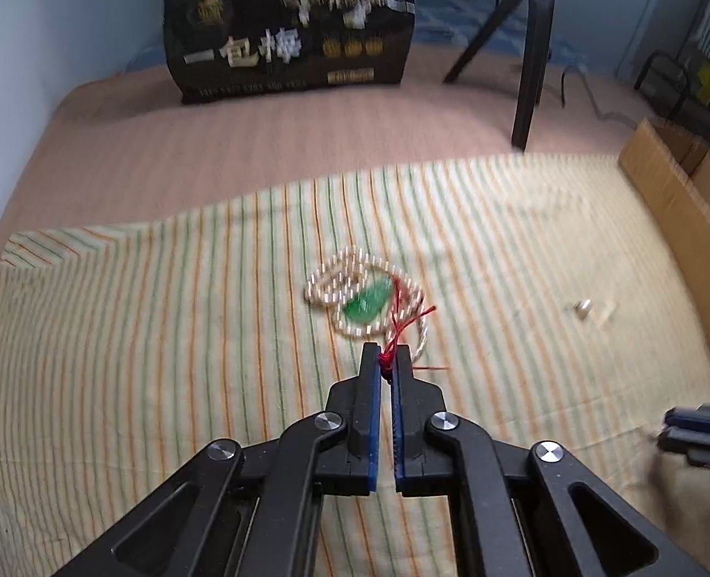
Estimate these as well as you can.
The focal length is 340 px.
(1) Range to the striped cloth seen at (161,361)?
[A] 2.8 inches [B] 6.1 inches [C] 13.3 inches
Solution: [B] 6.1 inches
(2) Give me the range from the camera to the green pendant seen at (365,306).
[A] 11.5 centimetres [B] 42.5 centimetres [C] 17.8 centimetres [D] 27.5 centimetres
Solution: [C] 17.8 centimetres
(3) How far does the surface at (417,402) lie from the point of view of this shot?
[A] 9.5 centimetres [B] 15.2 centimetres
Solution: [A] 9.5 centimetres
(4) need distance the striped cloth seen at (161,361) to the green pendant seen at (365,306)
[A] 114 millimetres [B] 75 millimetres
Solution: [A] 114 millimetres
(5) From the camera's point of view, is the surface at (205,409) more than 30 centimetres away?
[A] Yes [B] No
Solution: [B] No
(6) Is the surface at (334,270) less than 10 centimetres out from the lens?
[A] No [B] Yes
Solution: [A] No
